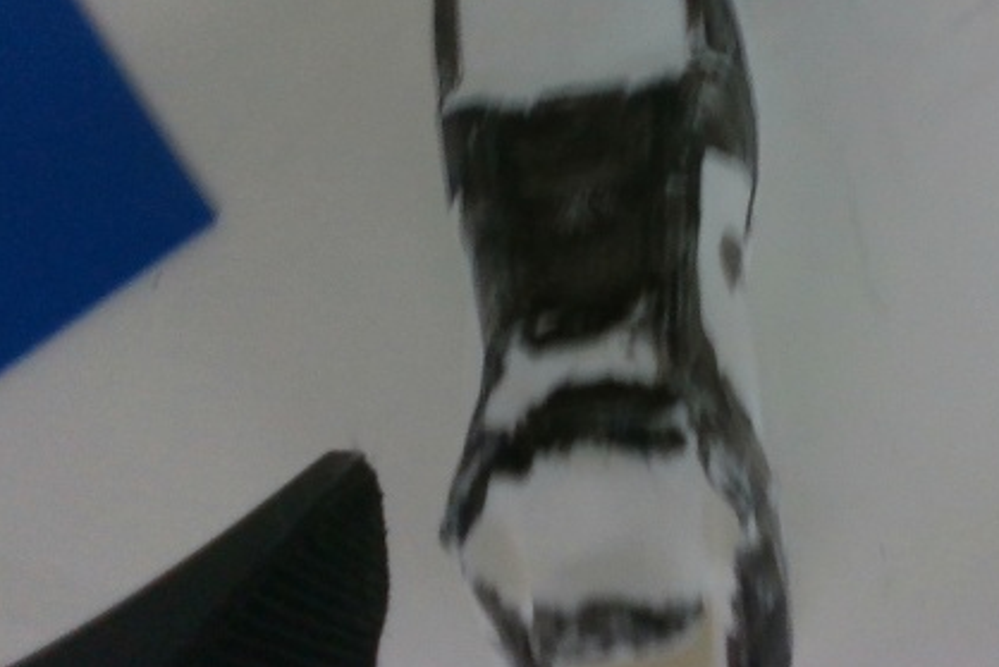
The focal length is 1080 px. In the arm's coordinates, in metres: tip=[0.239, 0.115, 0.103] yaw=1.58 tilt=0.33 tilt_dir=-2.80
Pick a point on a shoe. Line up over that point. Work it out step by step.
Shoe: at (601, 271)
Where the gripper would land: (709, 491)
Gap right in the picture ≈ -0.016 m
Gap up in the picture ≈ 0.028 m
Picture right, in the arm's axes = (cos(yaw), sin(yaw)) = (cos(1.58), sin(1.58)) = (-0.009, 1.000)
Picture up, in the arm's axes = (-sin(yaw), cos(yaw)) = (-1.000, -0.009)
Move = gap right × picture right + gap up × picture up = -0.016 × (-0.009, 1.000) + 0.028 × (-1.000, -0.009) = (-0.028, -0.016) m
Target = tip + move = (0.239, 0.115) + (-0.028, -0.016) = (0.211, 0.099) m
Distance to move = √((-0.028)² + (-0.016)²) = 0.032 m
Lined up before moving (within 0.02 m)? 0.032 ≥ 0.02, so no
